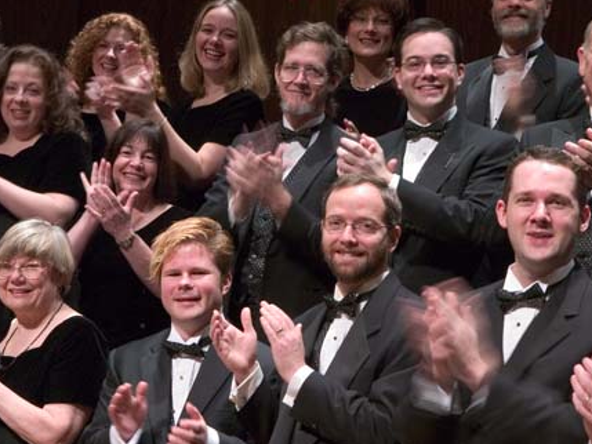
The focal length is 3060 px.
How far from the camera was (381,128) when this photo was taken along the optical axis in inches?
362

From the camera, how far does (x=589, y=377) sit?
5691 millimetres

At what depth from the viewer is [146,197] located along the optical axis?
9.07 m

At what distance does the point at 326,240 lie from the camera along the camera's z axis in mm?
7098

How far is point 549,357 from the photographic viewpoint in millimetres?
6222

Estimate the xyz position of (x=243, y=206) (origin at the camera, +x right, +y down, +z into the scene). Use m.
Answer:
(-0.14, -0.04, 8.36)

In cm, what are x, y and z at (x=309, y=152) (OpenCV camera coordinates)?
(4, -19, 846)

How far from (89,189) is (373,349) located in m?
2.12

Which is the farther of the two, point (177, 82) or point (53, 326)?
point (177, 82)

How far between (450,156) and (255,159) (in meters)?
0.51

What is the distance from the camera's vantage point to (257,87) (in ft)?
32.0

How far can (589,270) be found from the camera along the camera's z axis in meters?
7.41

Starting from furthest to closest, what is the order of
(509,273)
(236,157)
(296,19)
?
(296,19), (236,157), (509,273)

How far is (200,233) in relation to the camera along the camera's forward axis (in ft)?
25.2

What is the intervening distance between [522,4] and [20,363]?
2.00 metres

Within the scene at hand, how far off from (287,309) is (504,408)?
196 centimetres

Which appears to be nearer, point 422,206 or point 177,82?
point 422,206

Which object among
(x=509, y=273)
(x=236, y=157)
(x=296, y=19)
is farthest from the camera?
(x=296, y=19)

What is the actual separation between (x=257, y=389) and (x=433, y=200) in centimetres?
84

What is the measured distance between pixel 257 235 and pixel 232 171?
0.96 feet

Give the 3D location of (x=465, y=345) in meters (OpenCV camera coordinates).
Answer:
(0.34, 0.25, 6.10)

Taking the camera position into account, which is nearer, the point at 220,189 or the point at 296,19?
the point at 220,189

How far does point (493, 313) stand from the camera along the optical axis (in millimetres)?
6531
